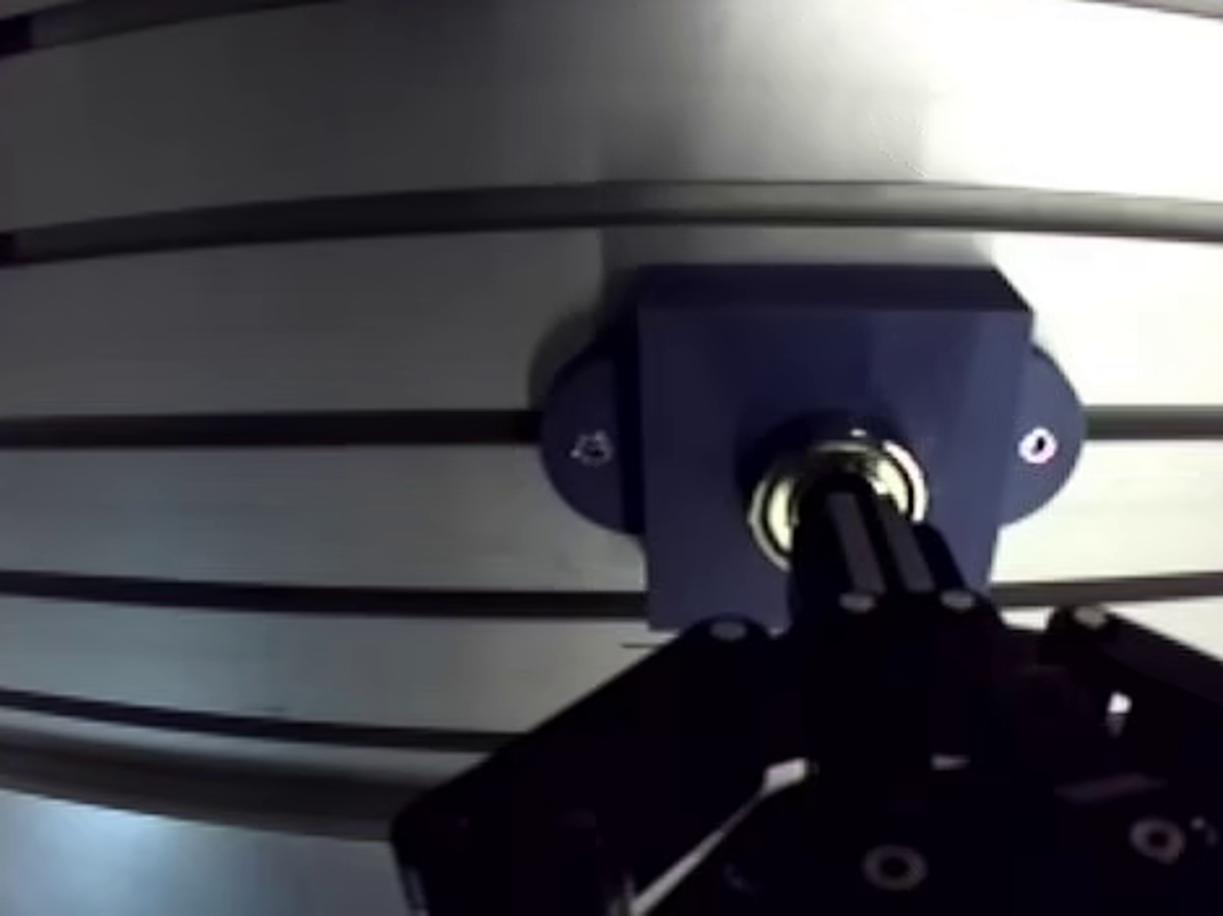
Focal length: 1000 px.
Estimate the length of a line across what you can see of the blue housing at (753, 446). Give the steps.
True size ~ 11.9 cm
Edge pixels: (540, 452), (1086, 437)
Size in pixels = sqrt((1086 - 540)**2 + (452 - 437)**2) = 546 px
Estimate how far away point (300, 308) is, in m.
0.205
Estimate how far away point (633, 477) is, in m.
0.211
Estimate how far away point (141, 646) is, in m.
0.254
